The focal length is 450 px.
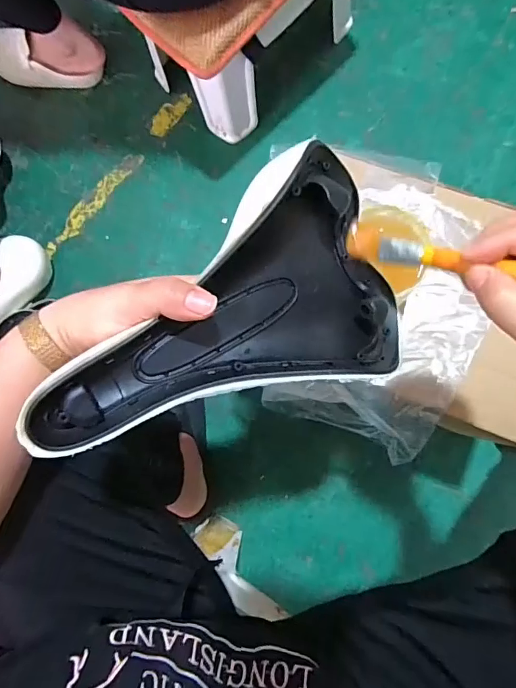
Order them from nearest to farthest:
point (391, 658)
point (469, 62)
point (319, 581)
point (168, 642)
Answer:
1. point (168, 642)
2. point (391, 658)
3. point (319, 581)
4. point (469, 62)

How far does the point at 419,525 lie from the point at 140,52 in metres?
0.946

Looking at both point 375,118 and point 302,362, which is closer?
point 302,362

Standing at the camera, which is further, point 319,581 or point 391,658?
point 319,581

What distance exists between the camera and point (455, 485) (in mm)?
695

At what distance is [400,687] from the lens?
0.356 m

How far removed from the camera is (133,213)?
0.812 metres

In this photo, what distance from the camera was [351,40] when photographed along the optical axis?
0.798 meters

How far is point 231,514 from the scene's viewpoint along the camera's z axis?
0.736 meters

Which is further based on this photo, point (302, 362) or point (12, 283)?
point (12, 283)

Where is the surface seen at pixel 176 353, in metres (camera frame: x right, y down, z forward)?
(-0.051, 0.006, 0.282)

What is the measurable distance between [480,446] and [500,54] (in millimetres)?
657

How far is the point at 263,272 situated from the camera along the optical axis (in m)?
0.306

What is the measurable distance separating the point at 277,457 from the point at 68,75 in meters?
0.775

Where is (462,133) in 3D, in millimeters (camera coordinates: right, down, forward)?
(343, -352, 760)

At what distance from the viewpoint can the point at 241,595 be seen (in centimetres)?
56.2

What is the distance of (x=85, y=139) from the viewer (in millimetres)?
853

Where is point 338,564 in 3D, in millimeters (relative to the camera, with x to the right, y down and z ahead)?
(126, 345, 705)

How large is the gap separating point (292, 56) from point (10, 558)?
82.6 cm

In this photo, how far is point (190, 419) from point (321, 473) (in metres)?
0.229

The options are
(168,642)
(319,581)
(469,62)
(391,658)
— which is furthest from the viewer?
(469,62)

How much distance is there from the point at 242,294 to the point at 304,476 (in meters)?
0.504

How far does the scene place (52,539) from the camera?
35.1 cm
